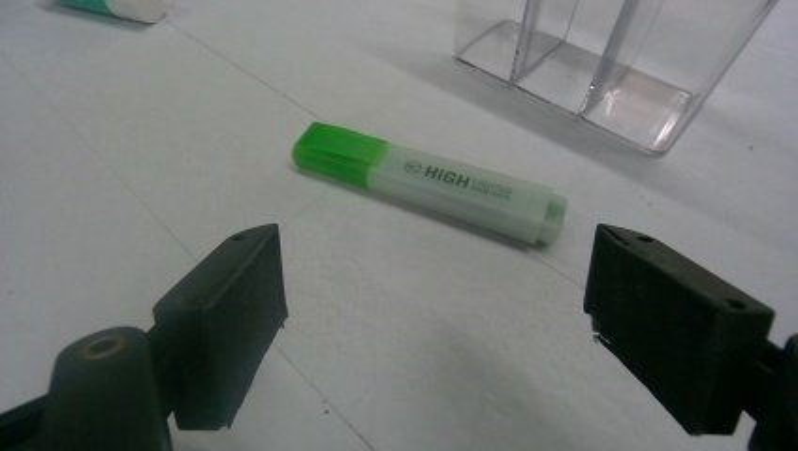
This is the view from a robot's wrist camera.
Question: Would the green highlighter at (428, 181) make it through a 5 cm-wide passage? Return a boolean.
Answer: True

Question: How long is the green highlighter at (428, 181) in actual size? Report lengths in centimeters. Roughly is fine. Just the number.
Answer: 12

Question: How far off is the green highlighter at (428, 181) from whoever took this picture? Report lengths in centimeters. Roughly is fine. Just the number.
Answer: 17

